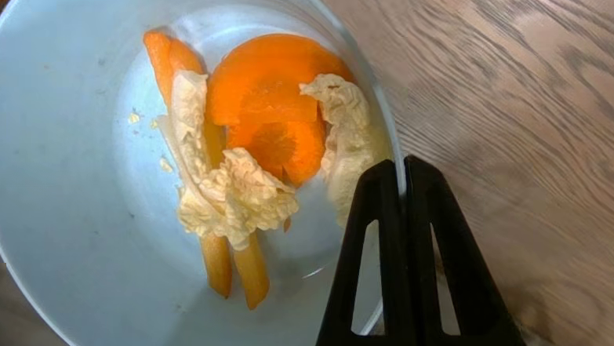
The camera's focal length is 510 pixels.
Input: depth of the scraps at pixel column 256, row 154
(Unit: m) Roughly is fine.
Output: approx. 0.15 m
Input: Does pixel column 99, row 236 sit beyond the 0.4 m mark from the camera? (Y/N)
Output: N
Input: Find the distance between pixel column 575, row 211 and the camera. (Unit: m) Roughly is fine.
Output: approx. 0.58 m
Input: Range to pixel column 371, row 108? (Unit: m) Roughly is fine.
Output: approx. 0.14 m
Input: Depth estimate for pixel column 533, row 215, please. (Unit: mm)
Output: approx. 592 mm
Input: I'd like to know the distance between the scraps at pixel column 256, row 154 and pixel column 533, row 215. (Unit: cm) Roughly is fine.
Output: approx. 53 cm
